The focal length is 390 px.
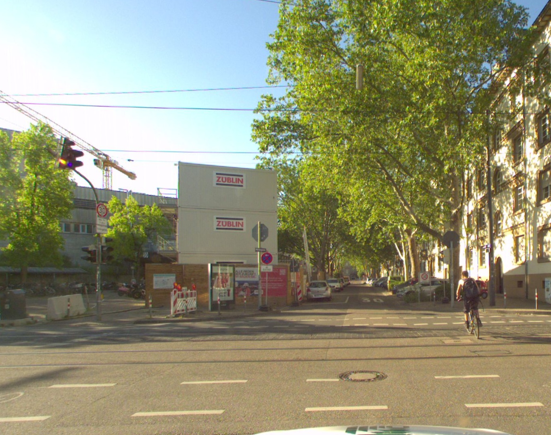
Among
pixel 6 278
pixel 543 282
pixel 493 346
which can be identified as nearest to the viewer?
pixel 493 346

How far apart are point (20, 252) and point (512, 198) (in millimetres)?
40281

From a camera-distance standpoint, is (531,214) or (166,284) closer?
(531,214)

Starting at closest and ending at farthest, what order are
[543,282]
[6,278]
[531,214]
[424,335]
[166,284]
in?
1. [424,335]
2. [543,282]
3. [531,214]
4. [166,284]
5. [6,278]

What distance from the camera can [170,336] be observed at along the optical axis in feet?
39.8

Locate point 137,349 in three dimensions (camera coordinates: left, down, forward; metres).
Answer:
(3.13, 3.12, 9.94)

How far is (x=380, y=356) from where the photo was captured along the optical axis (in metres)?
7.29

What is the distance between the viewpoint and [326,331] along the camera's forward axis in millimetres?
11710

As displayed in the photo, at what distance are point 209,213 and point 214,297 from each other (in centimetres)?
760

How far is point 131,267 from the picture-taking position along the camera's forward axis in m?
61.9

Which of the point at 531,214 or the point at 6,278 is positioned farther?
the point at 6,278

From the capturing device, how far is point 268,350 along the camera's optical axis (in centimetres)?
871

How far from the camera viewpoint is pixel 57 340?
12.2 meters

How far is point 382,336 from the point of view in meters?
10.0

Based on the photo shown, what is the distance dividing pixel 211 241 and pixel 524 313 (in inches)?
742

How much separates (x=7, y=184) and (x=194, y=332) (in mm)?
34733

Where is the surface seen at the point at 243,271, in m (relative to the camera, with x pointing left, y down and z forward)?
(1.75, 3.27, 24.86)

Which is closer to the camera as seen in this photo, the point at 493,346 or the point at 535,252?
the point at 493,346

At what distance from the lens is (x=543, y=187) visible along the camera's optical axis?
63.9 ft

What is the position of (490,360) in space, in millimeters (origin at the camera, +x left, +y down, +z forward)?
(-3903, 2552, 6256)

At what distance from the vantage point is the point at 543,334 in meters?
8.76

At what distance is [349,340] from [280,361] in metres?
3.05

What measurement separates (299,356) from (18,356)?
6.19 meters
